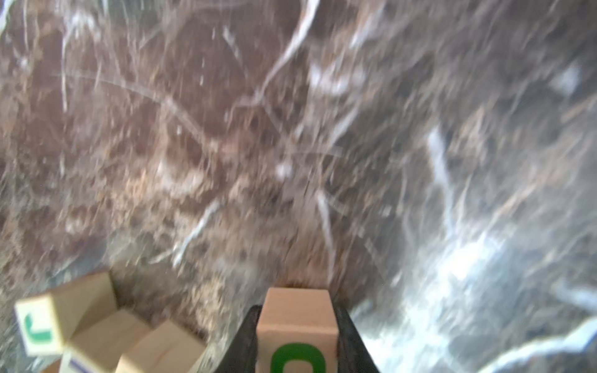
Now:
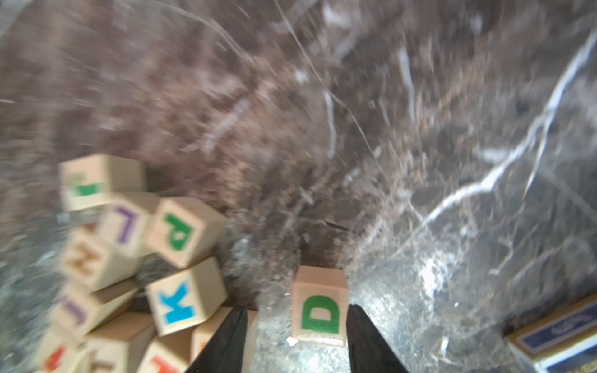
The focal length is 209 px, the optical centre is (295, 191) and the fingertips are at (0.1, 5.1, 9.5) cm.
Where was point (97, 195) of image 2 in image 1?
[49, 344]
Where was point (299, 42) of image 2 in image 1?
[277, 122]
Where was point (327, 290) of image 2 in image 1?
out of view
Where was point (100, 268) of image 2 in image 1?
out of view
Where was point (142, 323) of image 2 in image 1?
out of view
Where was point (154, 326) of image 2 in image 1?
out of view
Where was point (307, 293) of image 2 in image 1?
out of view
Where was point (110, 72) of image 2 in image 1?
[64, 166]
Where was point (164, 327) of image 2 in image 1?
out of view
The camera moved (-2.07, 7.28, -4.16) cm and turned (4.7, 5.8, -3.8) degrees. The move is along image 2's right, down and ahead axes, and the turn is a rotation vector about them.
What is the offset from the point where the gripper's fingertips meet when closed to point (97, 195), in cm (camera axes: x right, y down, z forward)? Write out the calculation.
In image 1: (49, 344)
Lens distortion: small
Without the rotation = (49, 344) rotated by (-4.7, -5.8, 3.8) degrees = (-43, 377)
Parallax in y = 377 - 195 = 182 px
Pixels from centre = 377 - 191 = 186 px
Depth = (focal length * move down - pixels from centre * move ahead) / parallax = (209 * 7.28 - 186 * (-4.16)) / 182 = (1521.52 - (-773.76)) / 182 = 2295.28 / 182 = 12.6 cm
Right of the camera = (x - centre x) * depth / focal length = (97 - 295) * 12.6 / 209 = -11.9 cm
Down from the camera = (y - centre y) * depth / focal length = (195 - 191) * 12.6 / 209 = 0.2 cm
From the fingertips = (right, down, depth) - fingertips = (-11.9, 0.2, 12.6) - (0.1, 5.1, 9.5) = (-12.0, -4.9, 3.1) cm
Between the fingers? no
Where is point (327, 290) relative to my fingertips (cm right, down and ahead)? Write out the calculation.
In image 1: out of view, so can't triangulate
Estimated depth: about 11.3 cm
Right of the camera: about 1.7 cm
Down from the camera: about 5.0 cm
From the fingertips = (right, down, depth) - fingertips = (1.7, 5.0, 11.3) - (0.1, 5.1, 9.5) = (1.6, -0.1, 1.8) cm
Between the fingers? no
